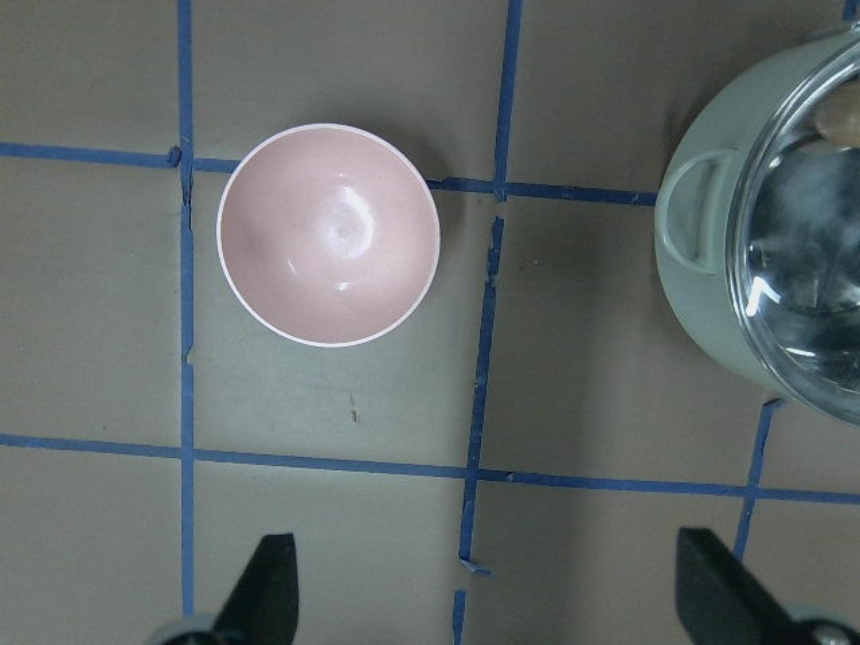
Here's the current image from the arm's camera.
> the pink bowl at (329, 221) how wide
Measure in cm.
15.0 cm.
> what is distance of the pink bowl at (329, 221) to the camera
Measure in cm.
47.3 cm.
